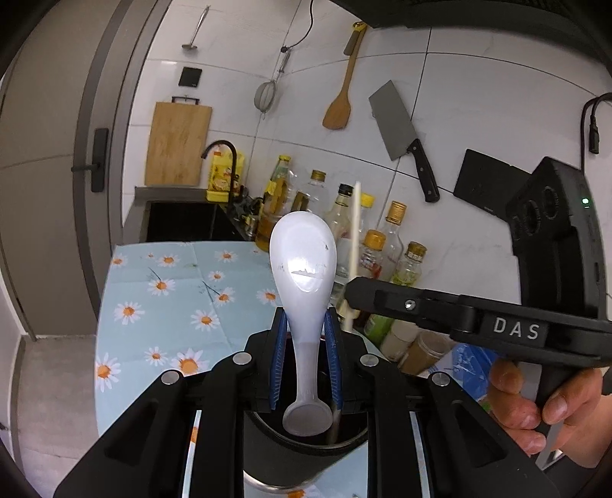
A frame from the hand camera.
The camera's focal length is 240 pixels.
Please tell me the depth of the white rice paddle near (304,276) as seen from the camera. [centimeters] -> The camera is 11 cm from the white rice paddle near (304,276).
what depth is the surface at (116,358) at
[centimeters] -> The depth is 23 cm.
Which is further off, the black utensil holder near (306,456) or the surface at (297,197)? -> The surface at (297,197) sits farther back.
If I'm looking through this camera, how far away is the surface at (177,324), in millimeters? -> 343 mm.
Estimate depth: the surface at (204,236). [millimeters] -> I'd estimate 1006 mm.
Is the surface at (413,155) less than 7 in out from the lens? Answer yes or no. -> no
